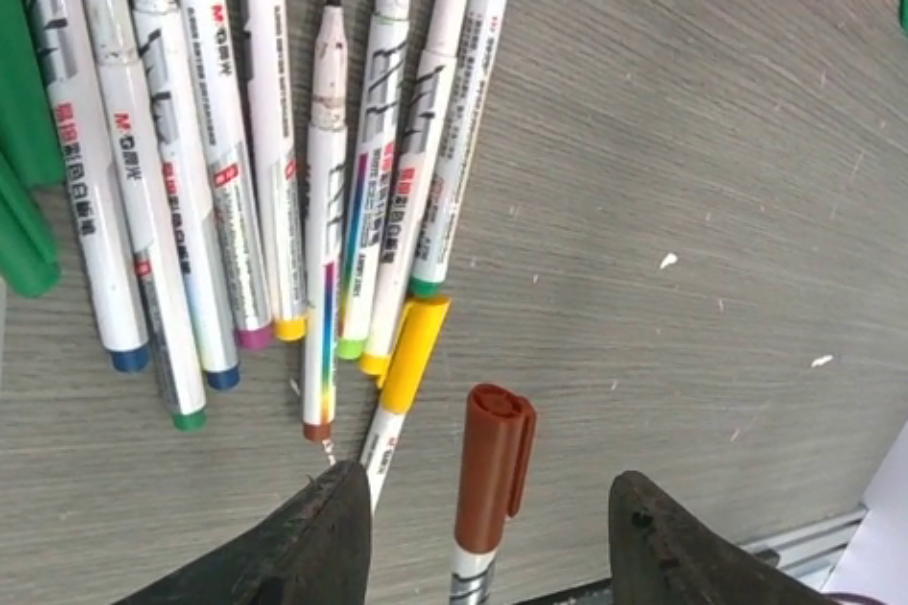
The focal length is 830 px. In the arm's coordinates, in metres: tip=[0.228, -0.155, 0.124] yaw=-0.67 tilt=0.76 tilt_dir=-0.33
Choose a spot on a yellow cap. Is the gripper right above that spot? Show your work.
Yellow cap: pixel (423, 310)
Where the gripper would land: (221, 266)
Offset right in the picture ≈ 0.062 m
Offset up in the picture ≈ -0.039 m
Picture right, in the arm's axes = (cos(yaw), sin(yaw)) = (cos(-0.67), sin(-0.67)) = (0.784, -0.621)
Picture up, in the arm's axes = (-sin(yaw), cos(yaw)) = (0.621, 0.784)
Move = offset right × picture right + offset up × picture up = 0.062 × (0.784, -0.621) + (-0.039) × (0.621, 0.784) = (0.024, -0.069) m
Goal = tip + move = (0.228, -0.155) + (0.024, -0.069) = (0.252, -0.224) m
Distance to move = √(0.024² + (-0.069)²) = 0.073 m
Lined up (within 0.02 m)? 0.073 ≥ 0.02, so no
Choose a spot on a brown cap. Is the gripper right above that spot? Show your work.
Brown cap: pixel (501, 415)
Where the gripper would land: (221, 266)
Offset right in the picture ≈ 0.013 m
Offset up in the picture ≈ 0.000 m
Picture right, in the arm's axes = (cos(yaw), sin(yaw)) = (cos(-0.67), sin(-0.67)) = (0.784, -0.621)
Picture up, in the arm's axes = (-sin(yaw), cos(yaw)) = (0.621, 0.784)
Move = offset right × picture right + offset up × picture up = 0.013 × (0.784, -0.621) + 0.000 × (0.621, 0.784) = (0.010, -0.008) m
Goal = tip + move = (0.228, -0.155) + (0.010, -0.008) = (0.238, -0.163) m
Distance to move = √(0.010² + (-0.008)²) = 0.013 m
Lined up (within 0.02 m)? 0.013 < 0.02, so yes
